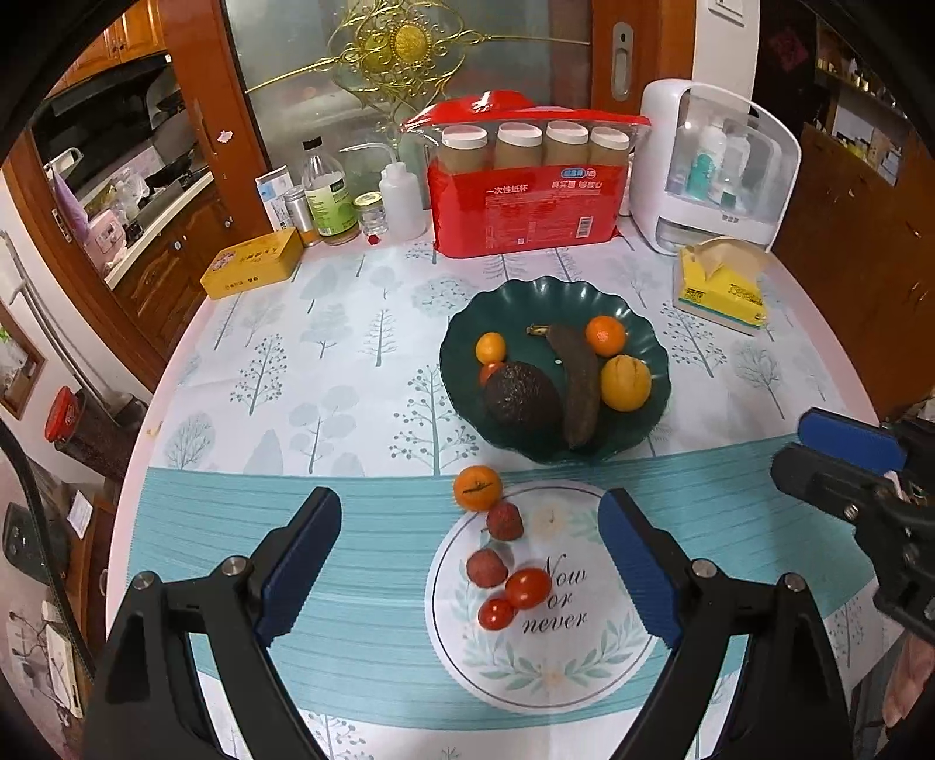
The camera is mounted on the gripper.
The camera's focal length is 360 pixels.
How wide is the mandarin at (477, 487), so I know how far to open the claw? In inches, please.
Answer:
Around 1.6 in across.
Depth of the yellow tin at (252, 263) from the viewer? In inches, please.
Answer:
Around 19.0 in.
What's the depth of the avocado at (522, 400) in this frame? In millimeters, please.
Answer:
The depth is 296 mm.
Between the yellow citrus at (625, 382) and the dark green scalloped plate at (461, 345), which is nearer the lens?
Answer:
Going with the yellow citrus.
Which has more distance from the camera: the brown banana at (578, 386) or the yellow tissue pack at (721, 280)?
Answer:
That would be the yellow tissue pack.
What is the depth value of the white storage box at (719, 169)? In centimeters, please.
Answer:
It's about 38.0 cm away.
